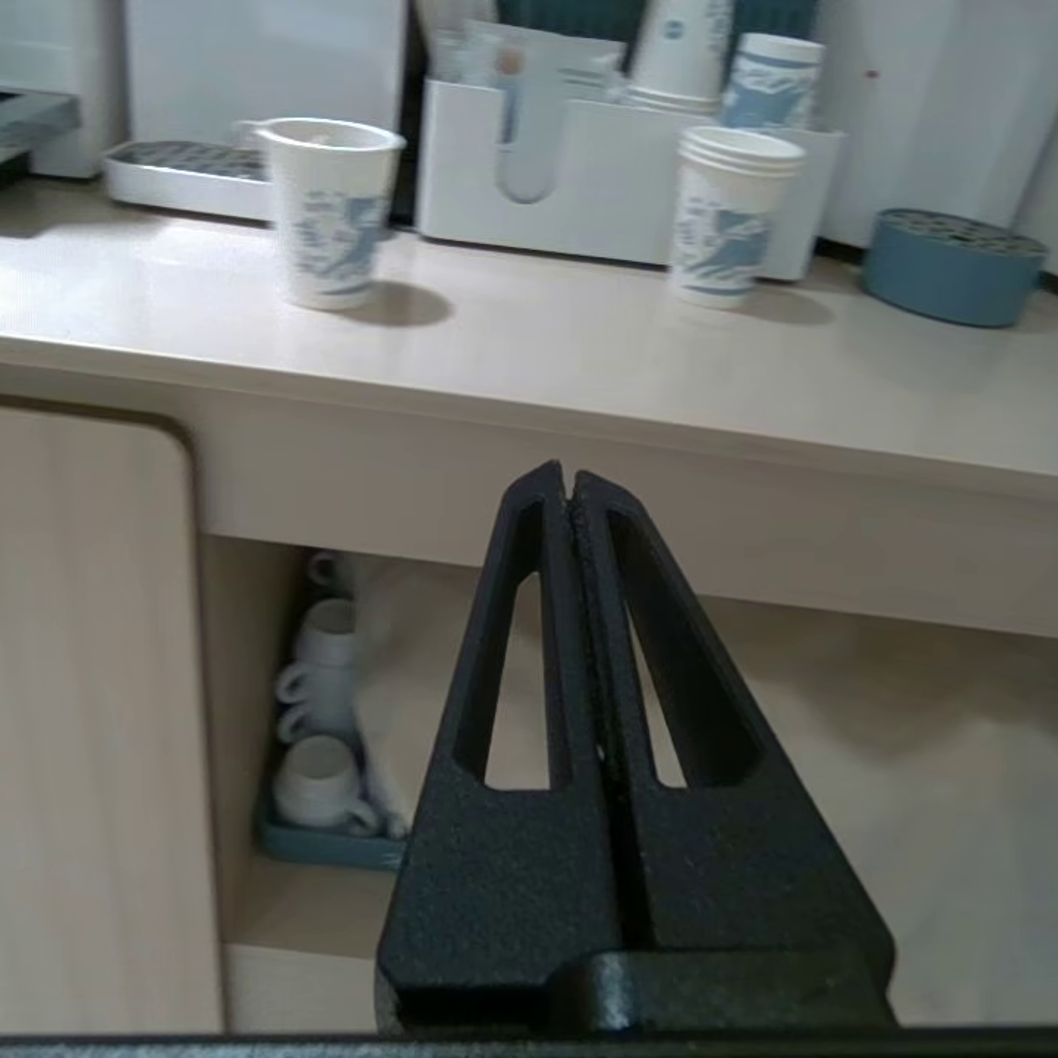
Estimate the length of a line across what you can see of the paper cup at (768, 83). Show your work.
True span: about 5.6 cm
Opposite edges: (730, 76), (814, 92)
Apparent span = sqrt((814 - 730)^2 + (92 - 76)^2) = 86 px
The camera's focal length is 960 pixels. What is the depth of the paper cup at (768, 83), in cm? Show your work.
Distance = focal length * true span / apparent span = 960 * 5.6 / 86 = 62.5 cm
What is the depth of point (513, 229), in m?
0.662
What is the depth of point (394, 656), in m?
0.776
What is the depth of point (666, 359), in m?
0.544
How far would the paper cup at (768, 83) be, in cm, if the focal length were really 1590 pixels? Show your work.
Distance = focal length * true span / apparent span = 1590 * 5.6 / 86 = 103.5 cm
